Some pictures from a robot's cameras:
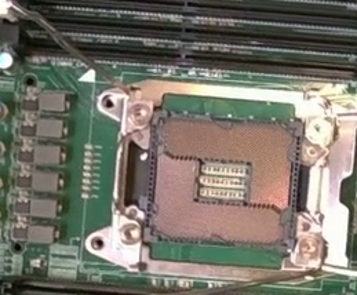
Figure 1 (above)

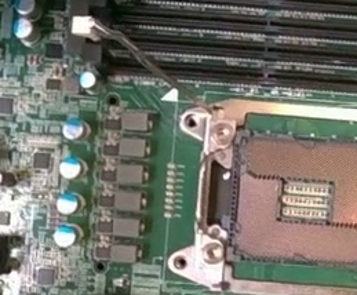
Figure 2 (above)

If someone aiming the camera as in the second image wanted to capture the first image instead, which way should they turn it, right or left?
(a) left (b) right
(b)
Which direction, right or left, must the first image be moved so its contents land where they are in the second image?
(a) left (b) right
(b)
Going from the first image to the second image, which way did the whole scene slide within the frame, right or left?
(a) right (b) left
(a)
